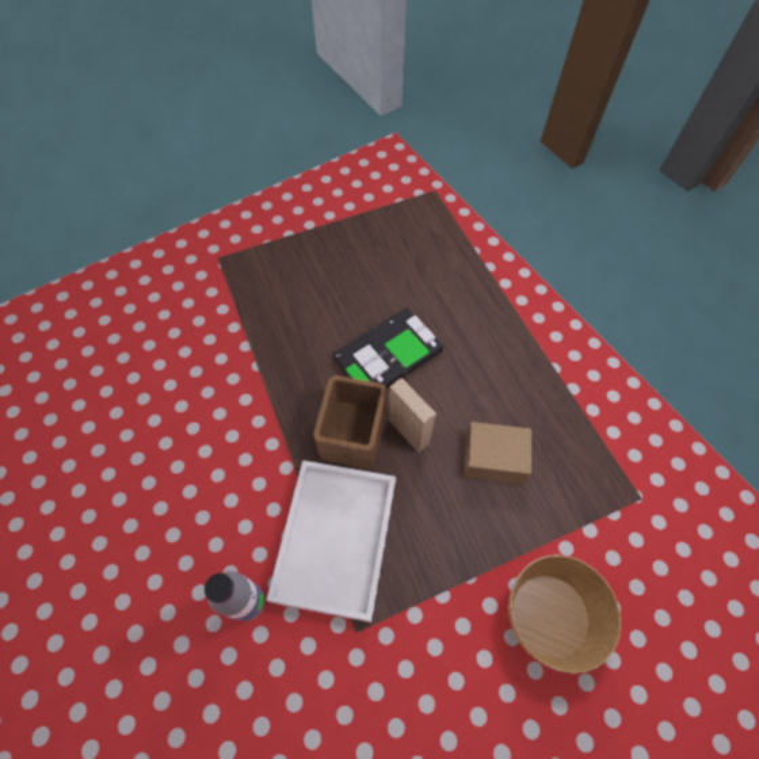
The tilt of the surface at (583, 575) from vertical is 11 deg.
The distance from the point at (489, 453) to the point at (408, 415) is 13 cm.
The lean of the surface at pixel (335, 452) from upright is 0 deg.
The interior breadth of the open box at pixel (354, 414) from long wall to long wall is 7 cm.
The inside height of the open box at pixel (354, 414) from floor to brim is 7 cm.
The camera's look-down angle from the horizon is 62 deg.
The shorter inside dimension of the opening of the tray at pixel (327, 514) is 12 cm.
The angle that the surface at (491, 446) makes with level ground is 0 deg.
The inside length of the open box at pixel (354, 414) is 9 cm.
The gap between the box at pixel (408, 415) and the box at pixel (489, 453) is 6 cm.
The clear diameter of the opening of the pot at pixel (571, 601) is 13 cm.
